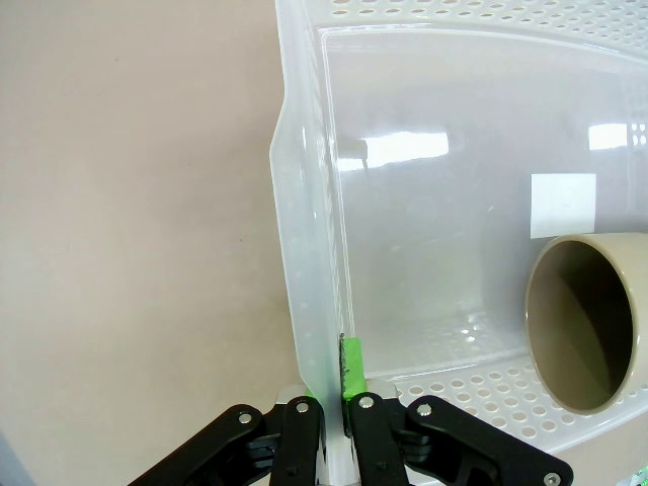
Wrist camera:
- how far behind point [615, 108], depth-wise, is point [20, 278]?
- 0.059 m
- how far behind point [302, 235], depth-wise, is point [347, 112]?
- 0.072 m
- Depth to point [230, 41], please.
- 0.178 m
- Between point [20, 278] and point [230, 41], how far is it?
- 0.242 m
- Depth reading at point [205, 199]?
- 0.199 m
